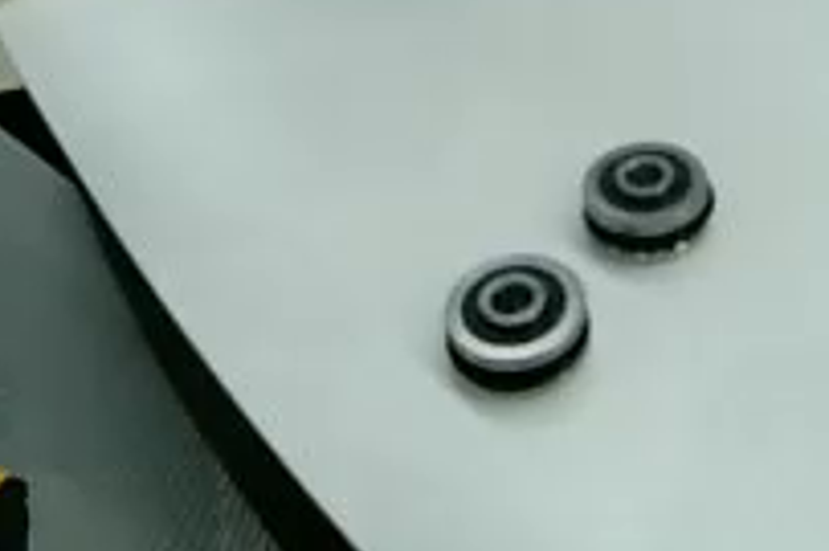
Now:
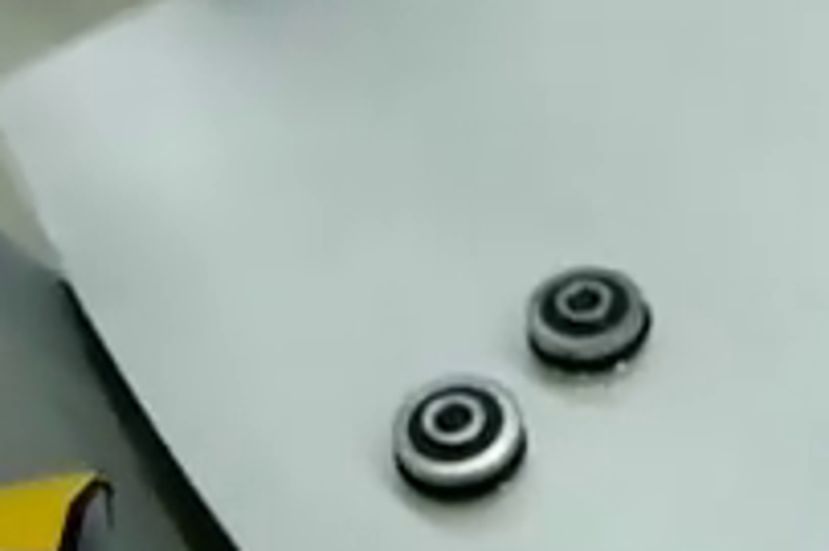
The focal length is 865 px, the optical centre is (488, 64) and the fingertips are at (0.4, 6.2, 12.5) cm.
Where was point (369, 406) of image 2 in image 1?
[418, 291]
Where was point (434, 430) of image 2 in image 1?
[491, 311]
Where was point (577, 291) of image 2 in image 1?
[637, 166]
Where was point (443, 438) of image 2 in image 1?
[500, 320]
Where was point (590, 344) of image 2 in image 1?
[652, 221]
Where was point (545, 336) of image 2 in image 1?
[603, 212]
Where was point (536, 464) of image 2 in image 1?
[600, 348]
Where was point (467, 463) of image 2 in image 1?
[527, 347]
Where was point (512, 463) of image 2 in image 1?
[574, 347]
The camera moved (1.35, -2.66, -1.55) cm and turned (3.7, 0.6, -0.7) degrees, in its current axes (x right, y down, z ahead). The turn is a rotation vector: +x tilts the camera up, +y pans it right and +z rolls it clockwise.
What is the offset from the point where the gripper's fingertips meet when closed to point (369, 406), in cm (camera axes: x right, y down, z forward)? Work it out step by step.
Same point in image 1: (418, 291)
Lens distortion: too large to triangulate
Depth by eye ≈ 28.6 cm
Right of the camera ≈ -4.2 cm
Down from the camera ≈ 12.1 cm
From the fingertips = (right, down, depth) - fingertips = (-4.2, 12.1, 28.6) - (0.4, 6.2, 12.5) = (-4.6, 5.9, 16.1) cm
Between the fingers? no
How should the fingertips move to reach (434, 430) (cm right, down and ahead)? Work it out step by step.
Same point in image 1: (491, 311)
Lens distortion: too large to triangulate
Depth by eye ≈ 25.1 cm
Right of the camera ≈ -1.7 cm
Down from the camera ≈ 11.4 cm
From the fingertips = (right, down, depth) - fingertips = (-1.7, 11.4, 25.1) - (0.4, 6.2, 12.5) = (-2.1, 5.2, 12.6) cm
Between the fingers? no
